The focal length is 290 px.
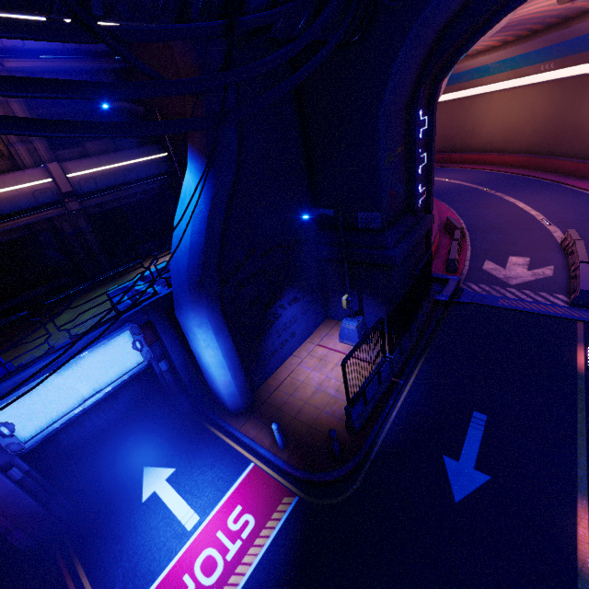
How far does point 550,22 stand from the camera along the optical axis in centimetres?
2259

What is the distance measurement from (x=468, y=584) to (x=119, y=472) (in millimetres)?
10107

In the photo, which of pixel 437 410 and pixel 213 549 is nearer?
pixel 213 549

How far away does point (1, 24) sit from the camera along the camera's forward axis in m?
2.92

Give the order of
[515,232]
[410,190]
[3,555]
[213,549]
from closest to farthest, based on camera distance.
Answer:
[213,549]
[3,555]
[410,190]
[515,232]

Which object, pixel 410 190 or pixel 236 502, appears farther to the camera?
pixel 410 190

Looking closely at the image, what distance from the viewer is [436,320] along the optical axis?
12961 millimetres

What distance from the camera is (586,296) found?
39.0 feet

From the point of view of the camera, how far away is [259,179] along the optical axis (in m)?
9.72

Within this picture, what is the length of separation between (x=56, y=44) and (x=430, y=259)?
16.3 meters

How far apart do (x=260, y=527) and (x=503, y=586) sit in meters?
5.35

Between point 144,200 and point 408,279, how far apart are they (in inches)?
521

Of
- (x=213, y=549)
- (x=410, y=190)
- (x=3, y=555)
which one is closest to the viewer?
(x=213, y=549)

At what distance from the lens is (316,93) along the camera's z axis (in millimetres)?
10016

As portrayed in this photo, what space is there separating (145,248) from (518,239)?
856 inches

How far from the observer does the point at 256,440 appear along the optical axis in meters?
9.60

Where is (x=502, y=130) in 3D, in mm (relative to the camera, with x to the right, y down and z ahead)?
(23739, -18791, 33688)

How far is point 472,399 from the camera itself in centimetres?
957

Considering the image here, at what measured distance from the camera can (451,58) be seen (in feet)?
36.1

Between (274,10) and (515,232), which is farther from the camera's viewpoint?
(515,232)

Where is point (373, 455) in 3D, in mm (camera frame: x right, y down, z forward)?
(2313, 4720, 8656)

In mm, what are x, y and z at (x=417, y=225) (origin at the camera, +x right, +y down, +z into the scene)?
(5107, -2850, 12242)

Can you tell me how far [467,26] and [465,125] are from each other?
3621 cm
